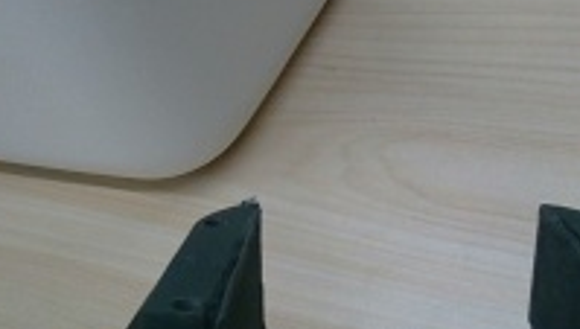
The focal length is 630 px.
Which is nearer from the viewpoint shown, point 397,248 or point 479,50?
point 397,248

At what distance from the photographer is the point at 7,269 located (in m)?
0.225

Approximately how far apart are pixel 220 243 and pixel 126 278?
0.129 meters

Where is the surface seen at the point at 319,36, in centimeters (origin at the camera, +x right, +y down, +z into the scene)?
(1.3, -5.5, 27.6)

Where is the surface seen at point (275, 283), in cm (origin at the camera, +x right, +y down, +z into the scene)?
(-0.4, 3.6, 18.9)

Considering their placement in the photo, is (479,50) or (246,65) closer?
(246,65)

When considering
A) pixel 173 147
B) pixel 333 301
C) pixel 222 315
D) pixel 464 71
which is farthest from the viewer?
pixel 464 71

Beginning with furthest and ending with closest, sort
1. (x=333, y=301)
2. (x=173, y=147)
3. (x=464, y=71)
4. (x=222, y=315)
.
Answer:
(x=464, y=71)
(x=173, y=147)
(x=333, y=301)
(x=222, y=315)

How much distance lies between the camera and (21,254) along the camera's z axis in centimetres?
22.9

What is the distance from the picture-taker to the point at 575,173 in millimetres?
189

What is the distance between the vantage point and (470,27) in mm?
253

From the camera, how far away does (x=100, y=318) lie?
0.198 m

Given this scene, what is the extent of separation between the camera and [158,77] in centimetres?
19.4

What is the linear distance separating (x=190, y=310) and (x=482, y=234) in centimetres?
12.9

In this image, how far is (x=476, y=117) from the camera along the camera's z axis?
8.55 inches

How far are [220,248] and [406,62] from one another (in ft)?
0.583

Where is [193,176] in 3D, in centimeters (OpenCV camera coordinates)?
(-3.4, 0.5, 23.3)

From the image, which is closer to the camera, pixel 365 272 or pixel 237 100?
pixel 365 272

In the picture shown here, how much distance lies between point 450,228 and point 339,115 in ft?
0.227

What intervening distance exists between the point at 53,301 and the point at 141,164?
53 millimetres

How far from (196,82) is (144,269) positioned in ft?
0.205

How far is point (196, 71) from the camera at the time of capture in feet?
0.662

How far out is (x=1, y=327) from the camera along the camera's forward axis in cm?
20.6
